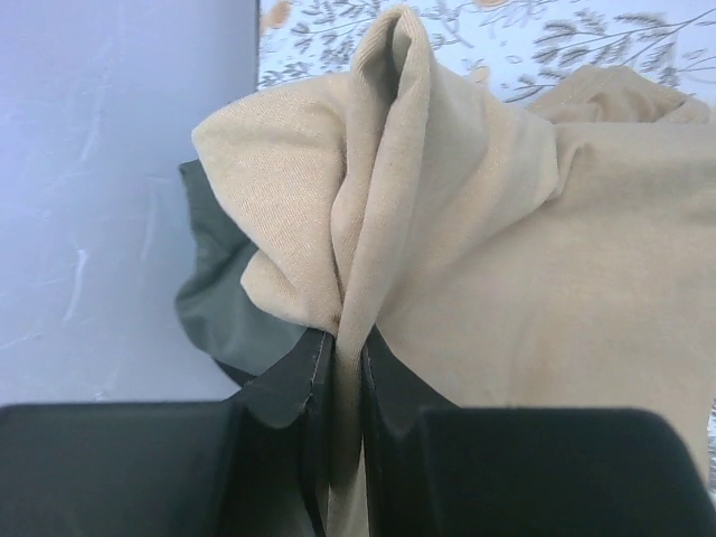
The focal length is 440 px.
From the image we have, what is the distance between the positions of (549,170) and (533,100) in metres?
0.127

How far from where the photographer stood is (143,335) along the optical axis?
392 millimetres

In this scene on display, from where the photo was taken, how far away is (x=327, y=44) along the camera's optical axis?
1.287 feet

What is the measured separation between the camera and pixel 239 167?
0.125m

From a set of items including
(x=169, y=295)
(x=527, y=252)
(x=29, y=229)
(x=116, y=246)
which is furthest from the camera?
(x=169, y=295)

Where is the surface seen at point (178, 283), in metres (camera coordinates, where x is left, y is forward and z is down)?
(0.163, 0.418, 0.010)

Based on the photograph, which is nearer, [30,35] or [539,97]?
[539,97]

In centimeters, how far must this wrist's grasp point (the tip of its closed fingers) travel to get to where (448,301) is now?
4.7

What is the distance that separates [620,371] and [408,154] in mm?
166

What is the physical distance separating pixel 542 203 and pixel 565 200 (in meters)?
0.012

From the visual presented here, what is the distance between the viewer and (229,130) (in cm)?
12.2

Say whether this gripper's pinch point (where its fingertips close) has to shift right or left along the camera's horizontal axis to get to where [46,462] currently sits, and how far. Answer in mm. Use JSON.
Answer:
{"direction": "left", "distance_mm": 20}

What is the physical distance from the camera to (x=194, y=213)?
1.062ft

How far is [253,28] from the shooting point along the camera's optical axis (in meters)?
0.505

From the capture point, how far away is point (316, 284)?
0.393 ft

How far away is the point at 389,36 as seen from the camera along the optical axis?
0.110 m

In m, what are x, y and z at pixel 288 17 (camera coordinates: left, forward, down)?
(0.060, 0.425, -0.250)

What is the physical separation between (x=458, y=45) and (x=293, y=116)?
0.818 ft

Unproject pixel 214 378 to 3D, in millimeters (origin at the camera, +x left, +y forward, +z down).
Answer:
(138, 446, 108)

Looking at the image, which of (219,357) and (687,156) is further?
(219,357)

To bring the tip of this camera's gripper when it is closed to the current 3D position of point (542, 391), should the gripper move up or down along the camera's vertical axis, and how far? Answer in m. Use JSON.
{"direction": "down", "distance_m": 0.037}

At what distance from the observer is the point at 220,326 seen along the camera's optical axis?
34.4 centimetres

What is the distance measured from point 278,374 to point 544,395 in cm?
15.9

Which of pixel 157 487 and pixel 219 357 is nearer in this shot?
pixel 157 487

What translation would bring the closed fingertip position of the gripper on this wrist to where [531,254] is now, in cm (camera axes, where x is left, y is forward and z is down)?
(-8.2, 4.4, -2.6)

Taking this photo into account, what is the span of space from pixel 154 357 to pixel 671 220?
1.297ft

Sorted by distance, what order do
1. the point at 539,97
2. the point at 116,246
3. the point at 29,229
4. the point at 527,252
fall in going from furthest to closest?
the point at 116,246
the point at 29,229
the point at 539,97
the point at 527,252
